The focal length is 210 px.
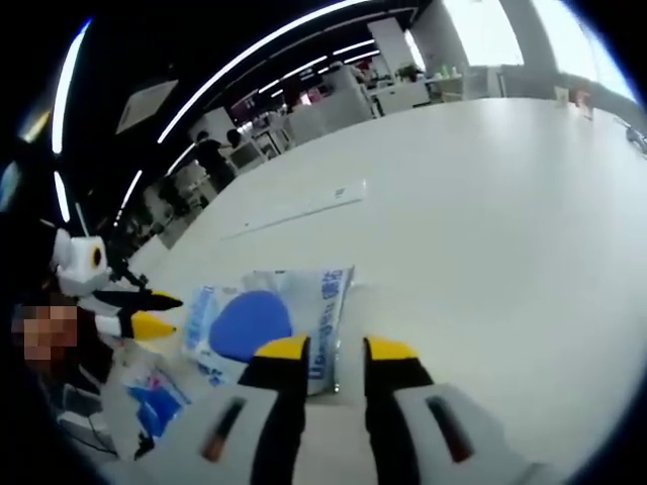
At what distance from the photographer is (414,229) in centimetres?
20.0

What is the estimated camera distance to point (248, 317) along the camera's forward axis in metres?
0.185

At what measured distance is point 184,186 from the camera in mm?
4489

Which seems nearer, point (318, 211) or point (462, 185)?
point (462, 185)

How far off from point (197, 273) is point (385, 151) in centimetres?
44.5

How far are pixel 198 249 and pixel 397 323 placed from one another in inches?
19.57

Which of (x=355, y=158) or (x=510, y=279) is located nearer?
(x=510, y=279)

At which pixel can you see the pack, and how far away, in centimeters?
(268, 318), 17.4 centimeters

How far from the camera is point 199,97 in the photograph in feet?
11.066

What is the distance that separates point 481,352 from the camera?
0.096 metres

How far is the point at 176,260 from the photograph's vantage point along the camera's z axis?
0.498 metres

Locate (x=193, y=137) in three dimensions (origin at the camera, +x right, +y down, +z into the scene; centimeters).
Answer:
(-373.9, -290.1, 427.2)

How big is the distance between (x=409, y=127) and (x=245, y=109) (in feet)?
11.088

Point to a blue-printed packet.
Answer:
(157,399)

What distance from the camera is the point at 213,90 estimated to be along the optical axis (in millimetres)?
3492

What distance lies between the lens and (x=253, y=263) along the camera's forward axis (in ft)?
0.934

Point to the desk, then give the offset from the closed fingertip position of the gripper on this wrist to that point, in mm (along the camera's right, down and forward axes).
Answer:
(485, 202), offset (152, -101, 53)

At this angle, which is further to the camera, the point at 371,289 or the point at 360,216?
the point at 360,216

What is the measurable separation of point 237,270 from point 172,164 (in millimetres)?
6269

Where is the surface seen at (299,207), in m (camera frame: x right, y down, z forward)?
(-0.054, -0.063, 0.348)
